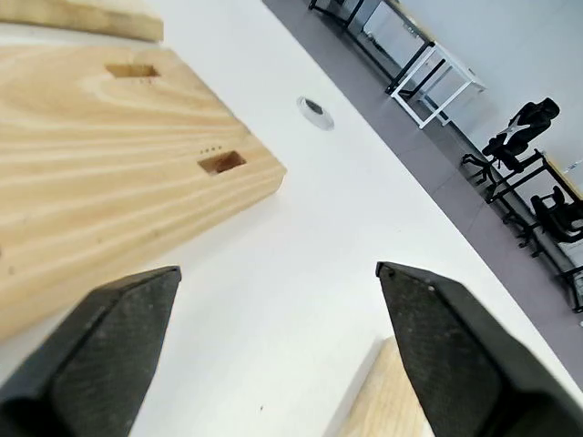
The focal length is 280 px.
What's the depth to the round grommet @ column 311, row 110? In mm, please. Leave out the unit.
348
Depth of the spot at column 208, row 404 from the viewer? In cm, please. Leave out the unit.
13.3
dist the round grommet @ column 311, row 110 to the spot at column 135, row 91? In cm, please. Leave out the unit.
22.4
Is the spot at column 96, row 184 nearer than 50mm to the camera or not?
No
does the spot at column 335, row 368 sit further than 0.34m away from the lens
No
